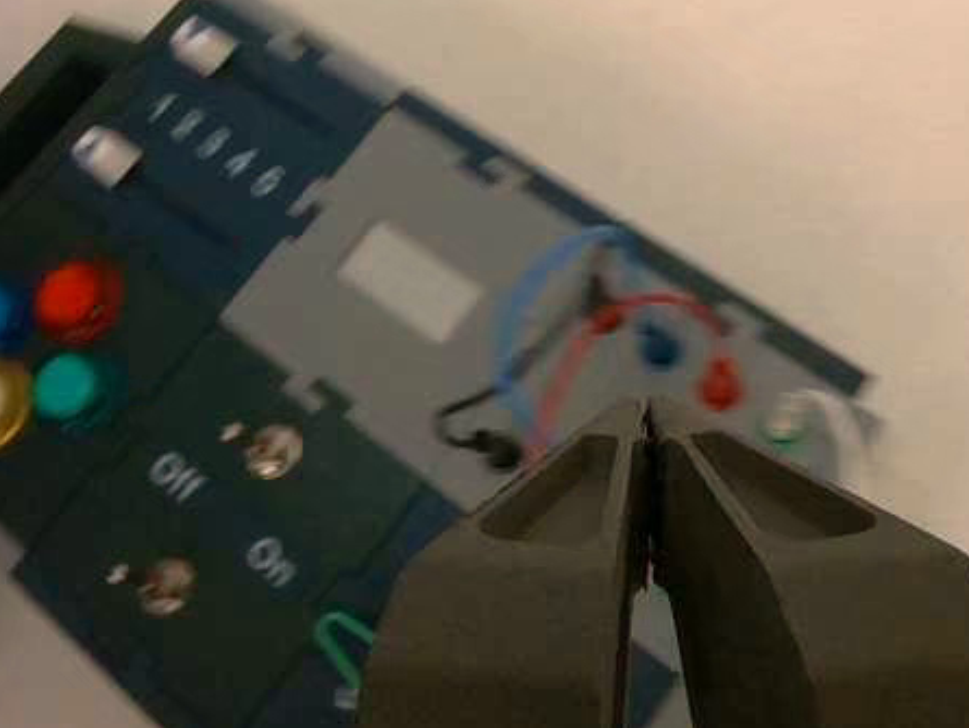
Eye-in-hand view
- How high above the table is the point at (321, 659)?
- 0.087 metres
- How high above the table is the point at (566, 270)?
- 0.087 metres
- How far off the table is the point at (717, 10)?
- 0.000 metres
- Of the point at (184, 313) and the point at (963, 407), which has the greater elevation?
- The point at (184, 313)
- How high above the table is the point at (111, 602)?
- 0.087 metres
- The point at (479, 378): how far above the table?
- 0.087 metres
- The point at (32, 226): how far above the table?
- 0.088 metres
